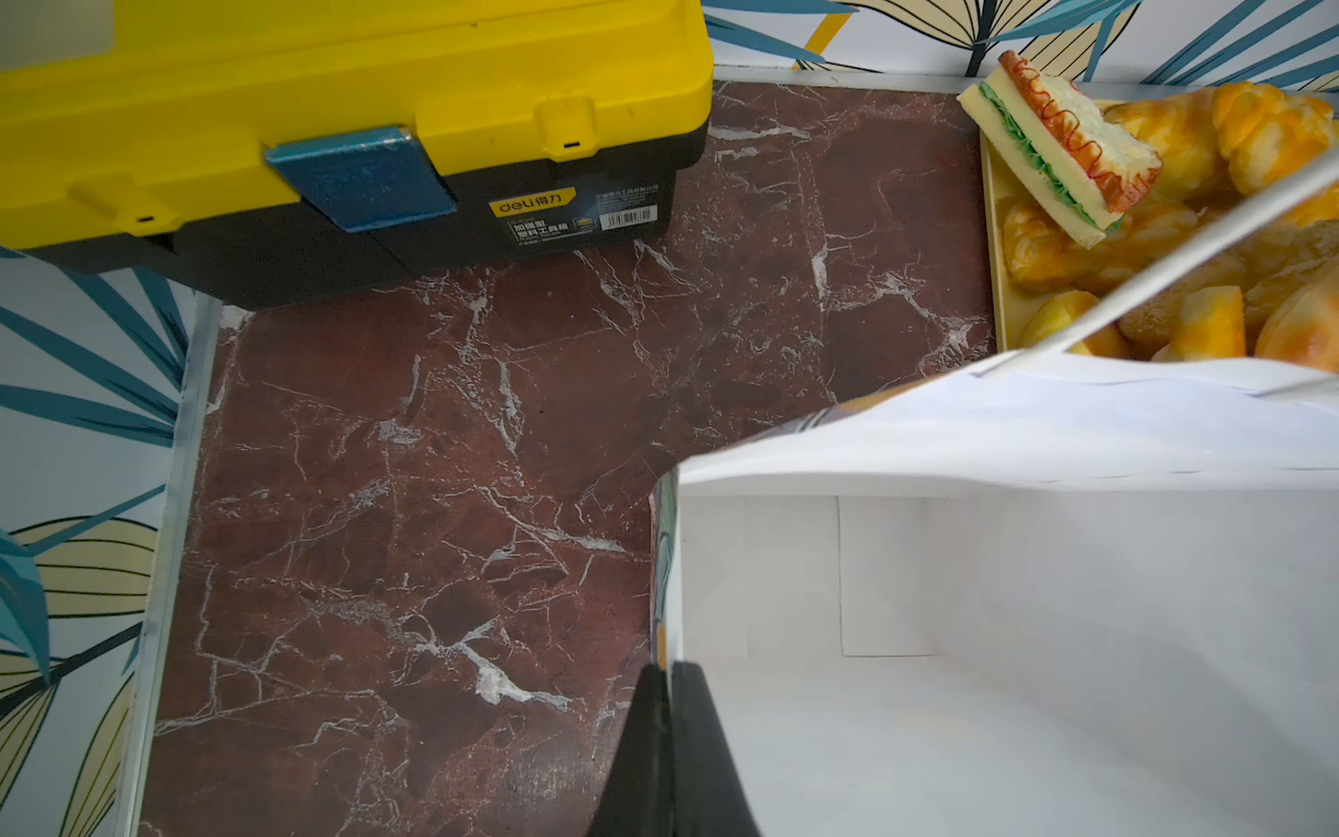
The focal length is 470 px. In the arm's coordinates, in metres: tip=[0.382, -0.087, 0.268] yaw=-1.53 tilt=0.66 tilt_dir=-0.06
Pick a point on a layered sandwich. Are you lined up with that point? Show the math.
Layered sandwich: at (1076, 158)
Going straight down, the gripper lands at: (641, 558)
Error right in the image ≈ 0.304 m
Error up in the image ≈ 0.262 m
Image right, in the arm's axes = (cos(yaw), sin(yaw)) = (cos(-1.53), sin(-1.53)) = (0.041, -0.999)
Image up, in the arm's axes = (-sin(yaw), cos(yaw)) = (0.999, 0.041)
Move = error right × image right + error up × image up = 0.304 × (0.041, -0.999) + 0.262 × (0.999, 0.041) = (0.274, -0.293) m
Goal = tip + move = (0.382, -0.087) + (0.274, -0.293) = (0.656, -0.380) m
Length of the move = √(0.274² + (-0.293)²) = 0.401 m
Lined up (within 0.02 m)? 0.401 ≥ 0.02, so no
